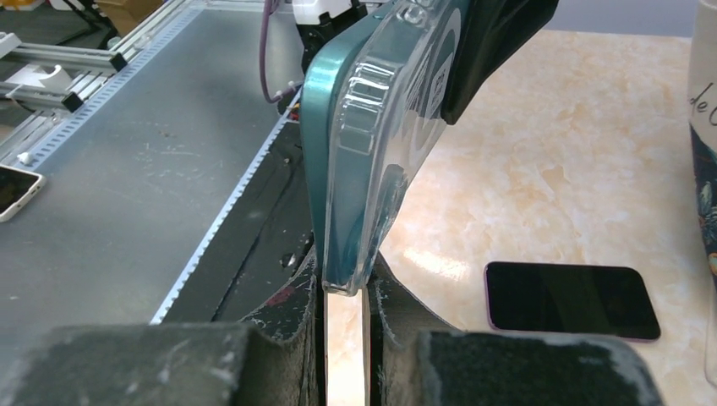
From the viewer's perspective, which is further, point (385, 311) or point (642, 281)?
point (642, 281)

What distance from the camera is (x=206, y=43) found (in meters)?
0.72

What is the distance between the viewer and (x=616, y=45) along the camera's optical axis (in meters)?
0.57

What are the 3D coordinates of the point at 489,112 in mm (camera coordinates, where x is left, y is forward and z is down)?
(-183, 513, -130)

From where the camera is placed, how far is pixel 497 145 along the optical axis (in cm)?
47.6

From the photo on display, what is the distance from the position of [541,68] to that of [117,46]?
806mm

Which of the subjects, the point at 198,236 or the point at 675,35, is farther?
the point at 675,35

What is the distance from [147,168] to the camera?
52.4 cm

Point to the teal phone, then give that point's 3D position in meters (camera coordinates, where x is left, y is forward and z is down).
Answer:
[318, 152], at (0.010, 0.093, -0.013)

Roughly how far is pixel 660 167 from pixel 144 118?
73.5 centimetres

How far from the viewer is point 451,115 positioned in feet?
0.52

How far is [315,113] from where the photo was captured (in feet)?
0.29

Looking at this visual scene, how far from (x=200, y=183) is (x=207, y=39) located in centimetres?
39.1

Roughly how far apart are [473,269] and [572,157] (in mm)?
204

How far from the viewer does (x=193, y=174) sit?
506 millimetres

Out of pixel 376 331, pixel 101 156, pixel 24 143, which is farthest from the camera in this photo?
pixel 24 143

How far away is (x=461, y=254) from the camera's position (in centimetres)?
39.3

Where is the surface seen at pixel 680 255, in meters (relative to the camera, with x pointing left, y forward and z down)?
(-0.322, 0.362, 0.049)
